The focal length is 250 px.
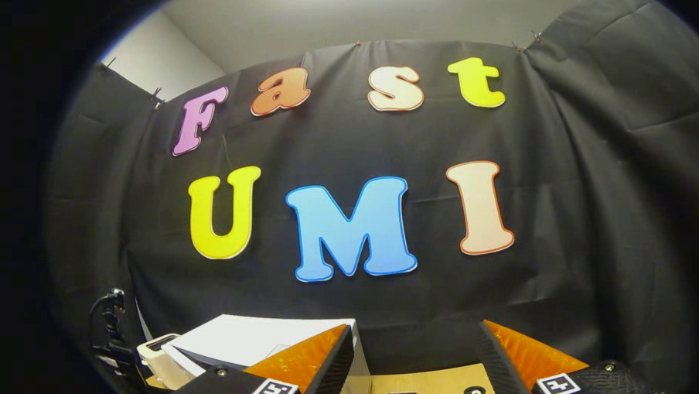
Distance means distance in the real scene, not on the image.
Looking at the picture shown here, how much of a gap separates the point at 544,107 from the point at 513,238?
551mm

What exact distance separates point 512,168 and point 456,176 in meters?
0.19

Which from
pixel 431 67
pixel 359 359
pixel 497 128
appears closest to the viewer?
pixel 359 359

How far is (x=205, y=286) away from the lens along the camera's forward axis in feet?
2.28

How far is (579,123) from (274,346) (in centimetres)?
109.5

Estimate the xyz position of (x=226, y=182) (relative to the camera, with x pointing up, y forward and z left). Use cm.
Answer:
(6.6, 76.2, 41.8)

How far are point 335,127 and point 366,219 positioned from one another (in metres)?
0.34

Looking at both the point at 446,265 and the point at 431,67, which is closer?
the point at 446,265

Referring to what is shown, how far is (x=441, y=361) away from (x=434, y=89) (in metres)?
1.01

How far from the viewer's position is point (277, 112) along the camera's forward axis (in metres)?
0.80

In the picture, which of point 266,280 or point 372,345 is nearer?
point 372,345

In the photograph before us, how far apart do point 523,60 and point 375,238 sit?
101.1cm

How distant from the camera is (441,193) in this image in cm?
67.8

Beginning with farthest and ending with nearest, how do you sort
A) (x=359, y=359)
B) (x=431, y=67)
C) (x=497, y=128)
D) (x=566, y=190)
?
(x=431, y=67) > (x=497, y=128) > (x=566, y=190) > (x=359, y=359)

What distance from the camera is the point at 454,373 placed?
481 millimetres

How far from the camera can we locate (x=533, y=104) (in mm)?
648

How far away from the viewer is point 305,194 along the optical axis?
2.394 ft

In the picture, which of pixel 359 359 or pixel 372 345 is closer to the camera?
pixel 359 359

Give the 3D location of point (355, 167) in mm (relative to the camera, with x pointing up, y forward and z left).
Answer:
(98, 728, -15)

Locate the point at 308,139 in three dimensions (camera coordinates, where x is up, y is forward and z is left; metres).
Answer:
(0.205, 0.762, 0.137)

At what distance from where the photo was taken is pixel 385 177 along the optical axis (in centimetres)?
71.3

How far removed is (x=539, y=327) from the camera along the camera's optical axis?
19.27 inches

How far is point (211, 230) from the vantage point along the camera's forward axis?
72.4 centimetres
